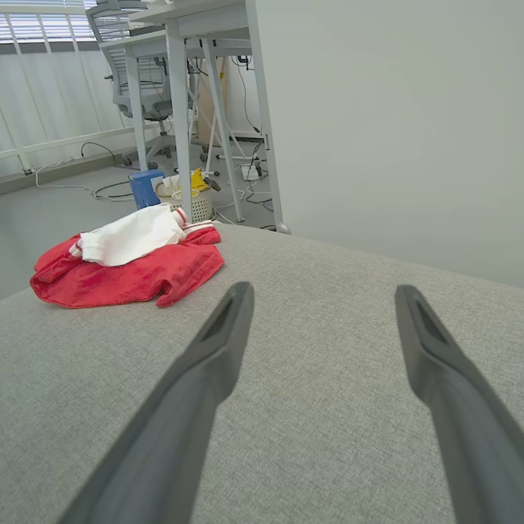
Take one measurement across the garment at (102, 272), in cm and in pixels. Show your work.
Physical size ~ 20.9 cm
Endpoints: (31, 280), (223, 260)
Size in the image = sqrt((223 - 31)**2 + (280 - 260)**2) = 193 px
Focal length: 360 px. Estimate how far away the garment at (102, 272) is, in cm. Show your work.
Distance from the camera = focal length * physical size / size in the image = 360 * 20.9 / 193 = 39.0 cm
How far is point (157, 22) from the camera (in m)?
1.036
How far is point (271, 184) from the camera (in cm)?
84.5
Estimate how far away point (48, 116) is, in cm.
257.2
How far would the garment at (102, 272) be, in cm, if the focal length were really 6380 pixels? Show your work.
Distance from the camera = focal length * physical size / size in the image = 6380 * 20.9 / 193 = 690.9 cm
